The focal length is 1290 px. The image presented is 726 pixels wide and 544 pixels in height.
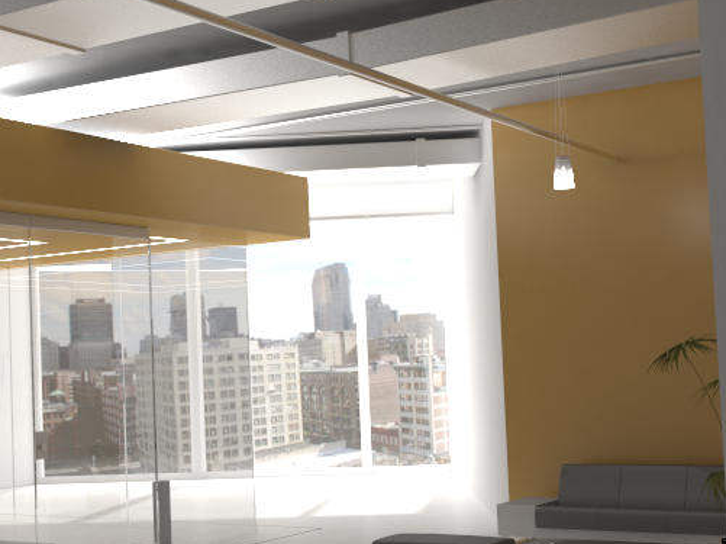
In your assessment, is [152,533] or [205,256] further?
[205,256]

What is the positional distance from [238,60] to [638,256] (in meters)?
4.93

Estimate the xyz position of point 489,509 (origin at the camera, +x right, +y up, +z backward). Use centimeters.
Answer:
(153, -290, -1579)

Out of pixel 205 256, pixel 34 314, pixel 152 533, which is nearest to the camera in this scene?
pixel 34 314

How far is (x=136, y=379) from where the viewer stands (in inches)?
497

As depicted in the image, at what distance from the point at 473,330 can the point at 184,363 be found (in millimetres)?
4908

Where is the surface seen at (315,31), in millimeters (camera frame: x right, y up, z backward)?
(-389, 1933, -10369)

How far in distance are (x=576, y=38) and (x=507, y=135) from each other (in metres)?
4.59

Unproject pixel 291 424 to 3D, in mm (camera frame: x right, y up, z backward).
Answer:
(-1207, -2580, -21720)

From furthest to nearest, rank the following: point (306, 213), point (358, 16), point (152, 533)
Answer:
point (306, 213) > point (152, 533) > point (358, 16)

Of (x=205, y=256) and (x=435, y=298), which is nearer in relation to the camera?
(x=205, y=256)

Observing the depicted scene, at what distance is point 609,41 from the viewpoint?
941 cm

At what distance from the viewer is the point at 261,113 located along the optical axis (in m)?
11.2

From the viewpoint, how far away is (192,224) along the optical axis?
12.8m

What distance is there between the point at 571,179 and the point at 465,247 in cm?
629

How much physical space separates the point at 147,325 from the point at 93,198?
1813mm

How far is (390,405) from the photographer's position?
2175cm

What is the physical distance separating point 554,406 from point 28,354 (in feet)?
17.9

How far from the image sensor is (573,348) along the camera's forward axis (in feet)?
43.9

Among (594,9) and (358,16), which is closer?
(594,9)

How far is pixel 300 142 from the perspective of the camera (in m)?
15.4

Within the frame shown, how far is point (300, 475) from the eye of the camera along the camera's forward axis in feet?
70.9

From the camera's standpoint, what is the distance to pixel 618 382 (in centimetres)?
1314
